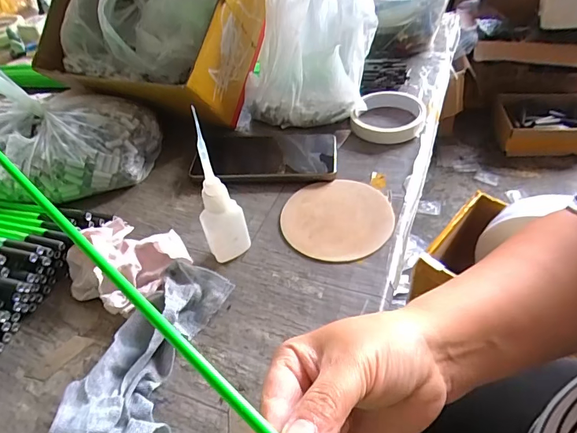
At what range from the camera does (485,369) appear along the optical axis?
0.798 feet

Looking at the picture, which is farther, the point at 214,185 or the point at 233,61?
the point at 233,61

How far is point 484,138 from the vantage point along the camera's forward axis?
1449 millimetres

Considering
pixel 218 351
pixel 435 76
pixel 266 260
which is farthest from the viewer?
pixel 435 76

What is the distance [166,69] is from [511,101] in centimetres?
132.5

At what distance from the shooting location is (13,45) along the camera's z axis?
71.3 cm

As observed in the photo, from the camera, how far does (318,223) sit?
1.303ft

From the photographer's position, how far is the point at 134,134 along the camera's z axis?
17.84 inches

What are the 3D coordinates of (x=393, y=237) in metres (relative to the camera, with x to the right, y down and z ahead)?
(0.096, 0.019, 0.378)

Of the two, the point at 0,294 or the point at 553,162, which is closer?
the point at 0,294

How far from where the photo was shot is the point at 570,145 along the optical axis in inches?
54.30

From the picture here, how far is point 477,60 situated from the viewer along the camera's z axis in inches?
52.27

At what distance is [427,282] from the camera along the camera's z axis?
2.760ft

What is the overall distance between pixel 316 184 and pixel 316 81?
0.481 ft

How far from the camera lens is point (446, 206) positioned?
139.1cm

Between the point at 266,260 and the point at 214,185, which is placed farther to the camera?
the point at 266,260

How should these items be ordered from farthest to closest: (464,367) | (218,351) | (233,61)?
1. (233,61)
2. (218,351)
3. (464,367)

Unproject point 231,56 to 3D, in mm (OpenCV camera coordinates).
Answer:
(-64, -181, 467)

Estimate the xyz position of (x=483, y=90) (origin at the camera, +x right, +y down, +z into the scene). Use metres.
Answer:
(0.655, -0.426, 1.394)

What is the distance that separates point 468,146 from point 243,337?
135.8cm

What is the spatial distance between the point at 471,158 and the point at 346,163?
1168 mm

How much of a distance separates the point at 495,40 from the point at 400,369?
141.9cm
